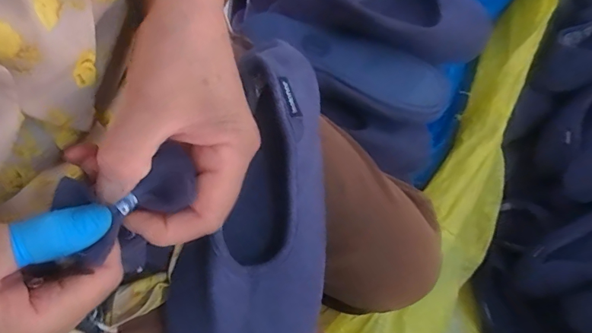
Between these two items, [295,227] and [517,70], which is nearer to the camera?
[295,227]

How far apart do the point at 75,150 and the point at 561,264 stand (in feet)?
2.582

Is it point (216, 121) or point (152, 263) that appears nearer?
point (216, 121)

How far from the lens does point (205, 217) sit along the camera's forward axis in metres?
0.206

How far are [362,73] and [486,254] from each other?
1.458ft

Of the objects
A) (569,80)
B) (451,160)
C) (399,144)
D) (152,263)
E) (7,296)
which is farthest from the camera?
(569,80)

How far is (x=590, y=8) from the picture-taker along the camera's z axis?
3.332ft

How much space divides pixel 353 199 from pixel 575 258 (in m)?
0.591

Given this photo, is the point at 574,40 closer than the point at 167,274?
No

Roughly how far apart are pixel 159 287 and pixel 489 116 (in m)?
0.599

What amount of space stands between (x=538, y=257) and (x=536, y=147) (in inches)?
7.89

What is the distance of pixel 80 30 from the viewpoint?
0.179 meters

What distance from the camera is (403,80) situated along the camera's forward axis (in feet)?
1.870

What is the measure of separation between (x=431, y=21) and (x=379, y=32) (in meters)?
0.058

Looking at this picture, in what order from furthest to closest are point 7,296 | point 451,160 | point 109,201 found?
1. point 451,160
2. point 109,201
3. point 7,296

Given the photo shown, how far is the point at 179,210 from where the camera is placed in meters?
0.207

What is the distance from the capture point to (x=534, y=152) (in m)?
0.863

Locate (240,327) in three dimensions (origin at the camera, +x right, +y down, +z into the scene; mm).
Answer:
(-36, 101, 267)

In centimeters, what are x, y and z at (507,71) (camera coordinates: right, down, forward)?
(31.3, -14.3, 74.9)

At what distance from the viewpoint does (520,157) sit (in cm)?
88.0

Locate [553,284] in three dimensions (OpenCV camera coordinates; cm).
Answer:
(41.0, 19.7, 78.9)

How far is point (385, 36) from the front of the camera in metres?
0.566

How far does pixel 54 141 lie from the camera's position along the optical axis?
0.226 meters
